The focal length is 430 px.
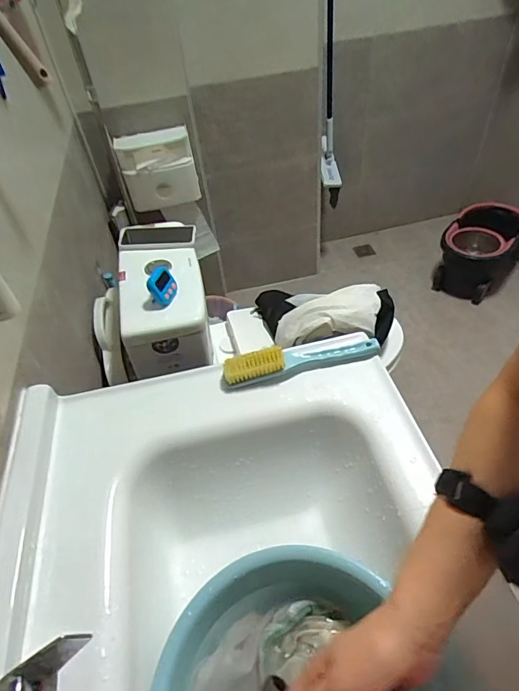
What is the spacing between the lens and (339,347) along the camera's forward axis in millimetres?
641

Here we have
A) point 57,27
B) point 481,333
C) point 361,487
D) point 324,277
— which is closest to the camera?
point 361,487

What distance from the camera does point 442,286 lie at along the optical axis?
186.6cm

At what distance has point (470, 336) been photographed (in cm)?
172.3

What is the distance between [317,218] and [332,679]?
6.502 ft

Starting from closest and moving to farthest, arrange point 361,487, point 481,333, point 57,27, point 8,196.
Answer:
1. point 361,487
2. point 8,196
3. point 57,27
4. point 481,333

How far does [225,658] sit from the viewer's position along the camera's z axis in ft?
1.540

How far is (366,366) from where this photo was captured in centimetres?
63.5

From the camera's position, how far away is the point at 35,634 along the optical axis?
1.338 feet

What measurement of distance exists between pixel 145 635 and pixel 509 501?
1.530 ft

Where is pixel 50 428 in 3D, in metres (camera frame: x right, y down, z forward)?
(-0.294, 0.117, 0.602)

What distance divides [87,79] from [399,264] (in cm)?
160.4

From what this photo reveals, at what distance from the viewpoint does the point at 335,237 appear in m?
2.278

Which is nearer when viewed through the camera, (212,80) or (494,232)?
(212,80)

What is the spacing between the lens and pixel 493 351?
1.668 metres

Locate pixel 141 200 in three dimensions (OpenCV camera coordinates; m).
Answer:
(-0.379, -0.466, 1.380)

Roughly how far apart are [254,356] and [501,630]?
406mm

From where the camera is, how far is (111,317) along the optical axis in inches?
39.24

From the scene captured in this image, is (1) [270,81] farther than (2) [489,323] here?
No

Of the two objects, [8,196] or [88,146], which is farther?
[88,146]

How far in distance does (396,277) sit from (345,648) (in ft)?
6.384

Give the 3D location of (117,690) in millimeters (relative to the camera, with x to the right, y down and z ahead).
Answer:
(-134, 324, 402)

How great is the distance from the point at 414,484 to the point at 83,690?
389 mm
